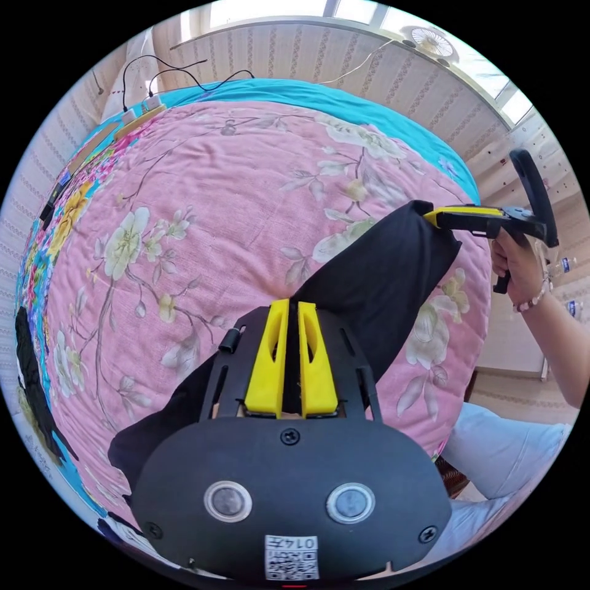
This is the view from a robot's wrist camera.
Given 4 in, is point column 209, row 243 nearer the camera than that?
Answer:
no
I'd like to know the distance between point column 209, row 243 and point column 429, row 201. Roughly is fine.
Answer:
approx. 15 in
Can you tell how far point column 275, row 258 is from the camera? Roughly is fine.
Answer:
approx. 8 in
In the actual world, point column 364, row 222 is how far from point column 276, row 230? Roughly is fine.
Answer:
approx. 5 in
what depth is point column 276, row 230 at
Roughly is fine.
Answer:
approx. 8 in
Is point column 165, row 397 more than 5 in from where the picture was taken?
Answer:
yes
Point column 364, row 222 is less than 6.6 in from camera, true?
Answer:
no
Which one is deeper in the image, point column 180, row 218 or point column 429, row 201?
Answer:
point column 429, row 201
